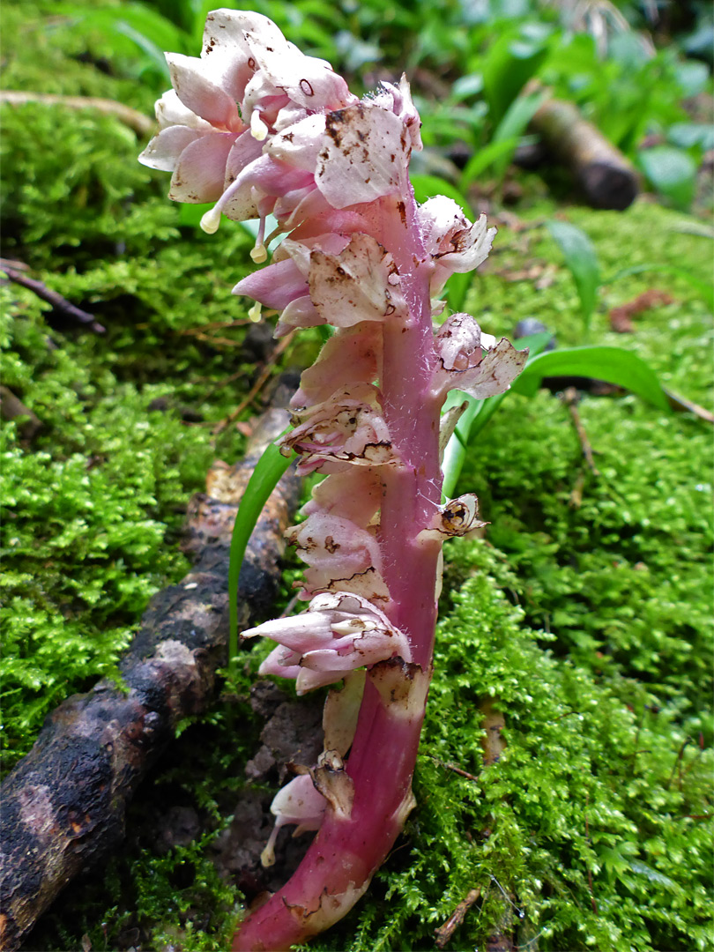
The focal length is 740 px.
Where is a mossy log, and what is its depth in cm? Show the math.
Location: (586, 155)
Edge pixels: (540, 106), (630, 204)
Size in the image = sqrt((630 - 540)^2 + (204 - 106)^2) = 133 px
Actual size: about 8.4 cm
Depth = focal length * actual size / size in the image = 740 * 8.4 / 133 = 46.7 cm
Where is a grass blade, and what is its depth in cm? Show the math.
Location: (246, 530)
Edge pixels: (228, 668), (286, 430)
Size in the image = sqrt((286 - 228)^2 + (668 - 430)^2) = 245 px
Actual size: about 4.8 cm
Depth = focal length * actual size / size in the image = 740 * 4.8 / 245 = 14.5 cm
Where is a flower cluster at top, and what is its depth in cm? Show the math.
Location: (341, 284)
Edge pixels: (261, 15), (409, 661)
Size in the image = sqrt((409 - 261)^2 + (661 - 15)^2) = 663 px
Actual size: about 10.6 cm
Depth = focal length * actual size / size in the image = 740 * 10.6 / 663 = 11.8 cm
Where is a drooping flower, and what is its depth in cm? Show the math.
Location: (330, 641)
Edge pixels: (244, 637), (397, 629)
Size in the image = sqrt((397 - 244)^2 + (637 - 629)^2) = 153 px
Actual size: about 2.4 cm
Depth = focal length * actual size / size in the image = 740 * 2.4 / 153 = 11.6 cm
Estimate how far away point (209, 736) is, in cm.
16.3
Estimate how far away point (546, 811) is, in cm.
14.1
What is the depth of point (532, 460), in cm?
21.9
